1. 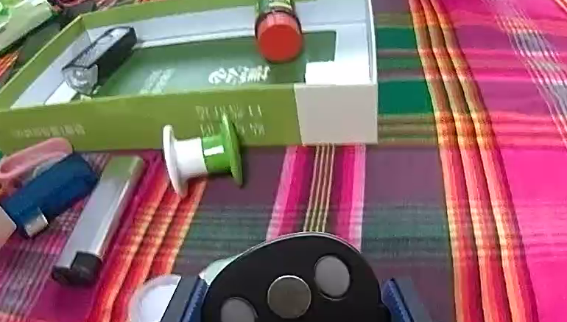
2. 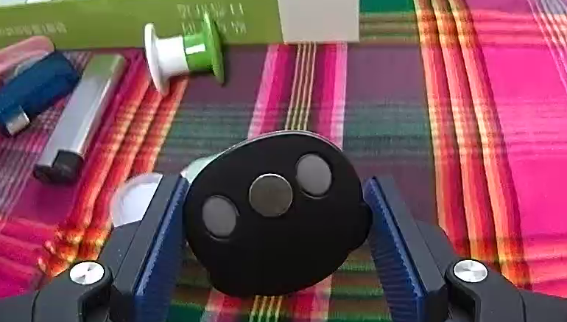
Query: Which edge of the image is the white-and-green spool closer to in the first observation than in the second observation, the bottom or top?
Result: bottom
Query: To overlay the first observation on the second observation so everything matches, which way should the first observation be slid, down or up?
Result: up
